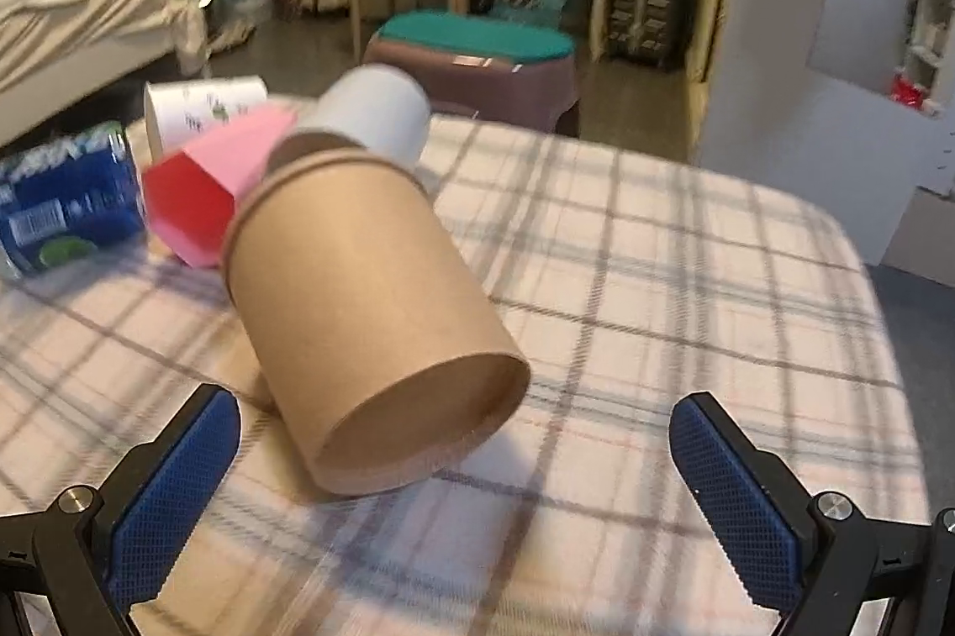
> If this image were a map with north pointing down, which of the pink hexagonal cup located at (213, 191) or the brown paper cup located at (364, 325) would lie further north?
The brown paper cup.
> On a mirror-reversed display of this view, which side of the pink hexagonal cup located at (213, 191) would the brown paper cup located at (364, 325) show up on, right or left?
Left.
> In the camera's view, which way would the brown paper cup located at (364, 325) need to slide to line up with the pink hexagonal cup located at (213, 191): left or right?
Left.
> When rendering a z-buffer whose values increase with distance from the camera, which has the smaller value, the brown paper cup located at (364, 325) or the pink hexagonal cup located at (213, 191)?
The brown paper cup.
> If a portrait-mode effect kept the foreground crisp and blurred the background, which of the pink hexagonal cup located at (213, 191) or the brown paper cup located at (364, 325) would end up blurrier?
The pink hexagonal cup.
